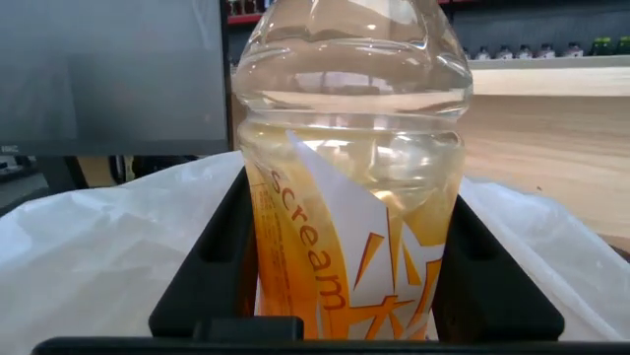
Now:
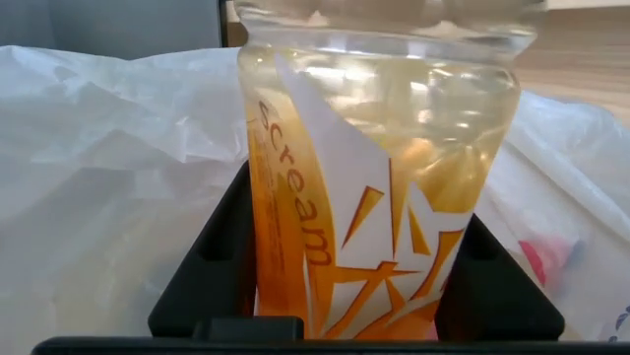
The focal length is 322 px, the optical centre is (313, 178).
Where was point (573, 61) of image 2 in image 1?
[549, 129]
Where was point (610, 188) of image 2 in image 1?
[568, 273]
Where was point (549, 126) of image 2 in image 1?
[514, 216]
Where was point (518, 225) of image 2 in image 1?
hidden
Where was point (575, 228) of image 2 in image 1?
hidden
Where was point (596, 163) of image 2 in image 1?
[554, 250]
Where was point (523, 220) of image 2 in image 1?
hidden
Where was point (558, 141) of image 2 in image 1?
[523, 229]
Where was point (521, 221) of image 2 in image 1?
hidden
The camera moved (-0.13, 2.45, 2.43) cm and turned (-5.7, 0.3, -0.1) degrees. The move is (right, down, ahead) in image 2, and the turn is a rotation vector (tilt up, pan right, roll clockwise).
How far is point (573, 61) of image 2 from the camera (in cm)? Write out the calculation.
In image 1: (549, 129)
Lens distortion: small
Corrected for the turn = (549, 129) rotated by (5.7, -0.3, 0.1) degrees = (551, 96)
Parallax in y = 96 - 61 = 35 px
Pixels from centre = 96 - 178 = -82 px
Depth = (focal length * move down - pixels from centre * move ahead) / parallax = (322 * 2.45 - (-82) * 2.43) / 35 = (788.9 - (-199.26)) / 35 = 988.16 / 35 = 28.2 cm
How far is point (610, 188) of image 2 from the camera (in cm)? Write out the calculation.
In image 1: (568, 273)
Lens distortion: small
Corrected for the turn = (568, 273) rotated by (5.7, -0.3, 0.1) degrees = (559, 239)
Parallax in x = 559 - 610 = -51 px
Pixels from centre = 559 - 313 = 246 px
Depth = (focal length * move right - pixels from centre * move ahead) / parallax = (322 * (-0.13) - 246 * 2.43) / (-51) = (-41.86 - 597.78) / (-51) = -639.64 / (-51) = 12.5 cm
